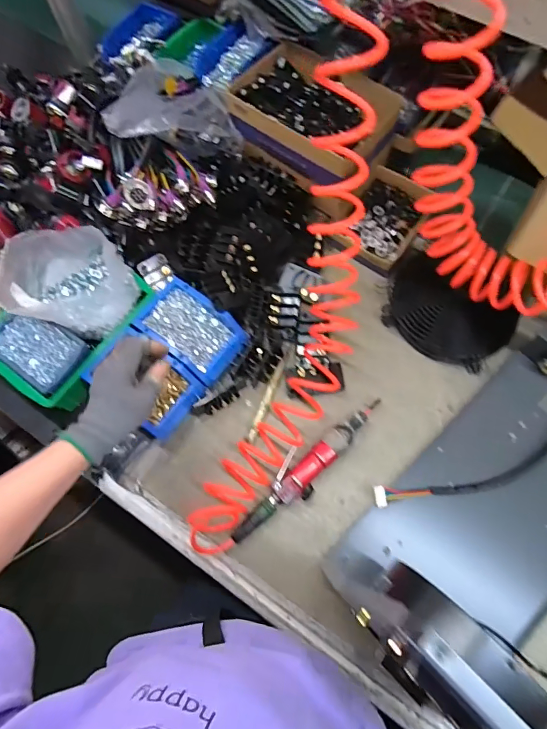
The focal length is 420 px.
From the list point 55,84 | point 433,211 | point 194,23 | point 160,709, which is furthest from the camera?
point 194,23

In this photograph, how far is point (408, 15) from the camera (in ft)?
2.455

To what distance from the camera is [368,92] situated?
725 mm

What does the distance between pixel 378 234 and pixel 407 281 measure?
0.108 m

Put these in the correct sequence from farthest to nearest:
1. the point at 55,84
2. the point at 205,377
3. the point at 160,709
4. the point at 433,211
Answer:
the point at 55,84 → the point at 205,377 → the point at 433,211 → the point at 160,709

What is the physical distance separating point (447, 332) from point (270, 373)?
11.86 inches

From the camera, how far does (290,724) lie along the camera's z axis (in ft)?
0.865

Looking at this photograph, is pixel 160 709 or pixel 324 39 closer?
pixel 160 709

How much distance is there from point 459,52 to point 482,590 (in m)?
0.654

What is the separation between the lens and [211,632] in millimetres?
463

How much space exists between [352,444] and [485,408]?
0.226 metres

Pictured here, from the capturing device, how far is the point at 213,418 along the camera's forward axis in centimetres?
67.5

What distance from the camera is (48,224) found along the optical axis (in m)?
0.713

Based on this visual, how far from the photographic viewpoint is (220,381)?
2.188 ft

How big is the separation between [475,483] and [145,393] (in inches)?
19.71

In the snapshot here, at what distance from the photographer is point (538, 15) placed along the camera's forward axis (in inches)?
17.34

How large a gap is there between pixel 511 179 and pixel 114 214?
0.732 meters

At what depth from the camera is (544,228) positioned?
1.863 ft

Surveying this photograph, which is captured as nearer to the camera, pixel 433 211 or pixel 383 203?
pixel 433 211

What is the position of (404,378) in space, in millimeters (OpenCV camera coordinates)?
(211, 24, 672)

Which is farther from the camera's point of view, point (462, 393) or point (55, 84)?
point (55, 84)

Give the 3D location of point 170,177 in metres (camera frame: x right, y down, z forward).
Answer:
(-0.176, -0.316, 0.730)

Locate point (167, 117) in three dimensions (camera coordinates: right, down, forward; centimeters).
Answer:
(-16.2, -37.8, 66.3)
